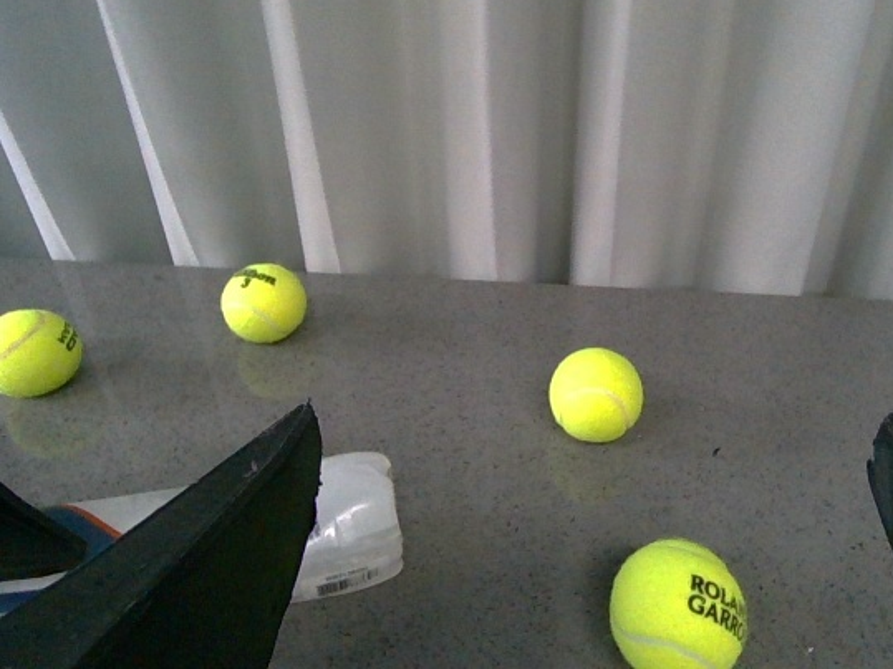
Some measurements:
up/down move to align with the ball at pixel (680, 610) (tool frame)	21.5 cm down
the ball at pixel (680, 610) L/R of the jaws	right
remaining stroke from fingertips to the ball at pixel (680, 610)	11.1 cm
